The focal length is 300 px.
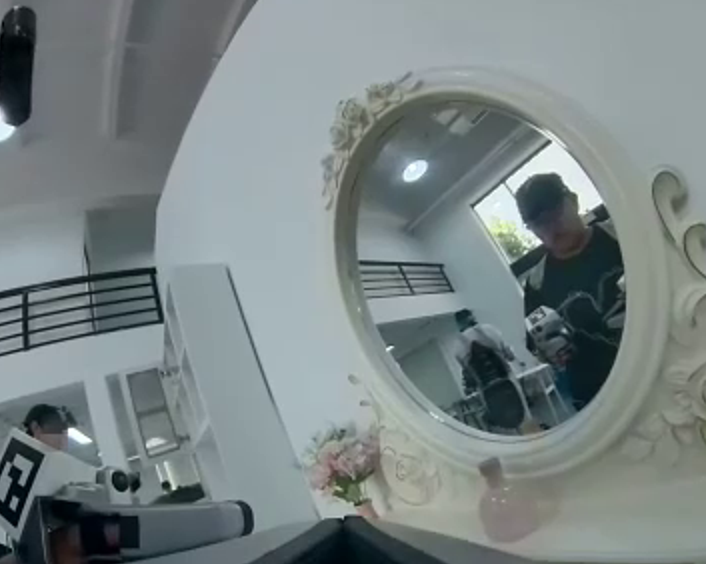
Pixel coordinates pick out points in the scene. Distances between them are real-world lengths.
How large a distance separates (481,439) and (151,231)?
455.3cm

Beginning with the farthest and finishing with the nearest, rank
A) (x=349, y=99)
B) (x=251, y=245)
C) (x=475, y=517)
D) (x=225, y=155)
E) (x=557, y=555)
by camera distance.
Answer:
(x=225, y=155) → (x=251, y=245) → (x=349, y=99) → (x=475, y=517) → (x=557, y=555)

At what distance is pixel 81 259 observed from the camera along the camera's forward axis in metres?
2.954

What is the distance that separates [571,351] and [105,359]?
3161 millimetres

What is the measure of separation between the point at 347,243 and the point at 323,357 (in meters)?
0.292

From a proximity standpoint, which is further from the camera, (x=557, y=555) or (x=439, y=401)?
(x=439, y=401)

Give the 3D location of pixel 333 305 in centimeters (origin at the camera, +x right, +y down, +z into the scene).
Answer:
(-4.2, 4.8, 64.9)

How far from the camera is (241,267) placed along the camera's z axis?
1141 millimetres

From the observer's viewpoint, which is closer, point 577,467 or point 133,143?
point 577,467

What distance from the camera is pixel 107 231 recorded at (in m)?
3.486

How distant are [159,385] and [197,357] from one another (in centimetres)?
91.9

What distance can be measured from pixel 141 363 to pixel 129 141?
367.0 cm

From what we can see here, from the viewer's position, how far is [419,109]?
50.6 centimetres

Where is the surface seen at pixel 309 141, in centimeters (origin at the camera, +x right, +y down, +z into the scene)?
(-10.6, -35.8, 76.8)

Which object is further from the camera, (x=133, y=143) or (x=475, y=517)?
(x=133, y=143)

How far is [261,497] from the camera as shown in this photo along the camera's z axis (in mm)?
780

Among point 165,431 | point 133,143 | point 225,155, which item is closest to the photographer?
point 225,155

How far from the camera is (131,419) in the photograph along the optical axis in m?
1.352

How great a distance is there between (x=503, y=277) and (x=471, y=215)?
0.360 ft

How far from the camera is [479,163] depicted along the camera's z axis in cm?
46.0

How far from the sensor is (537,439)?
354 millimetres

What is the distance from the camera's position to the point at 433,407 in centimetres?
50.8

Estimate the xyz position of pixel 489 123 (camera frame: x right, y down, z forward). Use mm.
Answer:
(201, -247, 441)
